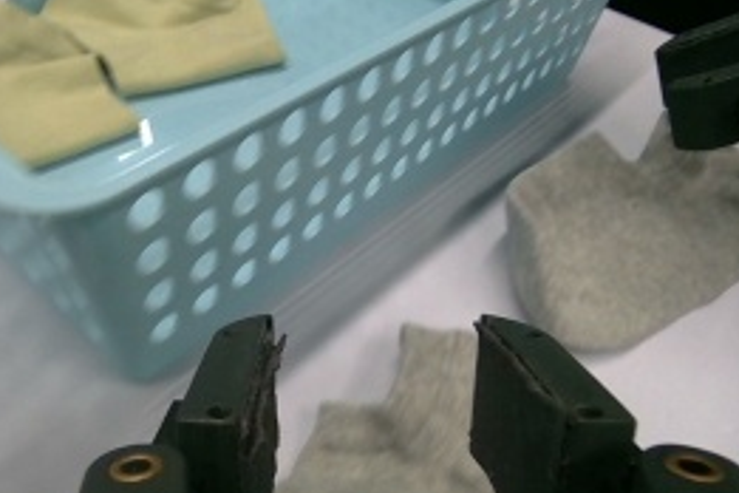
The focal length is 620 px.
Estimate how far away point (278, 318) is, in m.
0.205
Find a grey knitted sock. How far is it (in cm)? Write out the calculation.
Location: (644, 236)
Endpoints: (592, 137), (689, 310)
Size in the image = sqrt((689 - 592)^2 + (310 - 137)^2) = 198 px
Physical size: about 8.1 cm
Distance from the camera = focal length * physical size / size in the image = 620 * 8.1 / 198 = 25.4 cm
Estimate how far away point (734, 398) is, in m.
0.201
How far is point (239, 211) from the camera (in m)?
0.161
